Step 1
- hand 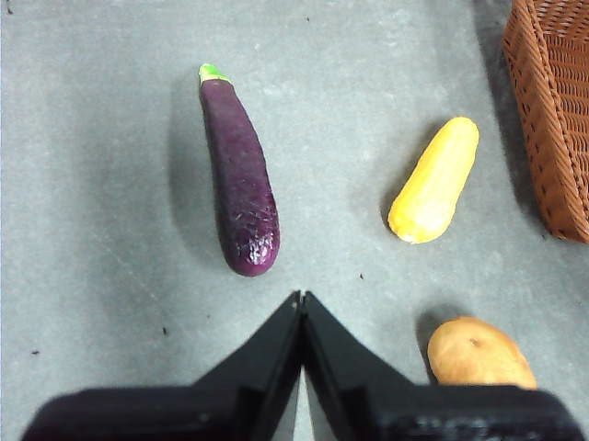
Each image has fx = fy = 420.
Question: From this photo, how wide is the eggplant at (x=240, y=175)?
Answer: 3.8 cm

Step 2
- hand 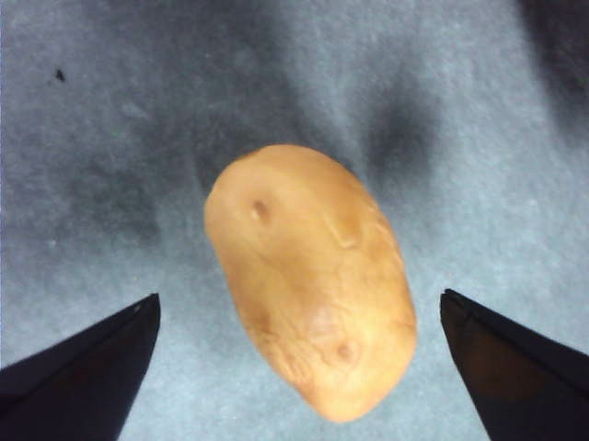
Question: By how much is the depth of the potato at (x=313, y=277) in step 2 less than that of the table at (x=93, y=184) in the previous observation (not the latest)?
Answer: 17.4 cm

